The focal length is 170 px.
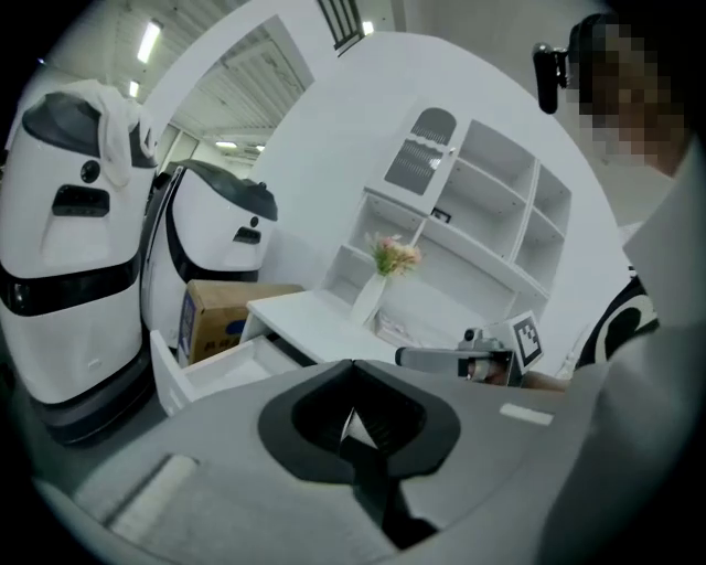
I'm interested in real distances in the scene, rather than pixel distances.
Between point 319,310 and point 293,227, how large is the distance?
728 millimetres

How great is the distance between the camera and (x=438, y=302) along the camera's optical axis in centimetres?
86.5

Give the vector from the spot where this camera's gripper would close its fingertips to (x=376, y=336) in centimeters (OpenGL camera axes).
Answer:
(8.4, -16.4, -51.8)

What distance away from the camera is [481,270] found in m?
0.805

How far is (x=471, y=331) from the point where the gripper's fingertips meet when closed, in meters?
0.193

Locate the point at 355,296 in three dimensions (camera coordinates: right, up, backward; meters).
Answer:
(0.015, -0.091, -0.955)

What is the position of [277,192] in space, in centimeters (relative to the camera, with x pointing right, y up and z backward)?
(-56.5, 65.9, -109.9)

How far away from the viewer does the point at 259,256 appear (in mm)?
861

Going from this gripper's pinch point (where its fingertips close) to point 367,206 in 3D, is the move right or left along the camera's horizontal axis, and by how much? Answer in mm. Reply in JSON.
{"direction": "right", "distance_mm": 63}

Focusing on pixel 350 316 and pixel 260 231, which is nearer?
pixel 350 316

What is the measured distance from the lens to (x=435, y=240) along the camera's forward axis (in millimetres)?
833

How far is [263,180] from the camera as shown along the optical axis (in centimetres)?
112.9

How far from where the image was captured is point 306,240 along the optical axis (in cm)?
105.2

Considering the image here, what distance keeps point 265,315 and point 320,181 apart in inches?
38.64

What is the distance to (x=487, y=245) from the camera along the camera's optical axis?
2.580 ft

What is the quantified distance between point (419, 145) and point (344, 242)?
0.581m

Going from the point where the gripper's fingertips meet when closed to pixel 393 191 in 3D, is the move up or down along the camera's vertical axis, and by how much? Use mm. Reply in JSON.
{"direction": "up", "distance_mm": 432}

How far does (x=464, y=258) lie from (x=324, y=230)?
0.846 meters

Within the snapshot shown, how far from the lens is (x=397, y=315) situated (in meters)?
0.913

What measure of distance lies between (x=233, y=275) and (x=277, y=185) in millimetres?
785

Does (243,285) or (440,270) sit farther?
(440,270)

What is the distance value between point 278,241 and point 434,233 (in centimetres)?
99.0

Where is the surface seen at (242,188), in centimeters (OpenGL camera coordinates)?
(-47.0, 39.2, -57.6)

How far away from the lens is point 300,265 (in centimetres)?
106.6
